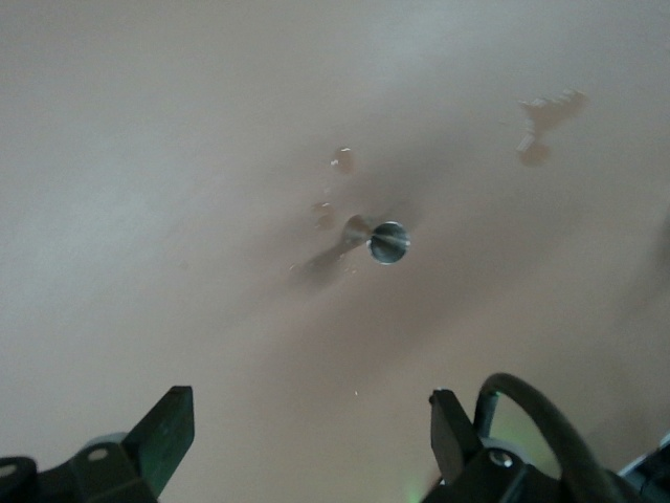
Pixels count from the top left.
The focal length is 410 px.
[INFO] lens-to-pixel (241, 106) distance: 49.8 centimeters
[INFO] point-to-point distance pixel (304, 418)–pixel (237, 299): 20.7 centimeters
[INFO] distance camera to pixel (237, 299): 53.8 centimeters
[INFO] line length pixel (452, 43) to pixel (517, 466): 57.5 centimeters
[INFO] pixel (141, 101) distance from pixel (241, 106): 11.3 centimeters
[INFO] pixel (304, 418) depth value: 59.3 centimeters
[INFO] depth reading for pixel (403, 219): 57.7 centimeters
[INFO] which nearer pixel (517, 466) or pixel (141, 101): pixel (517, 466)
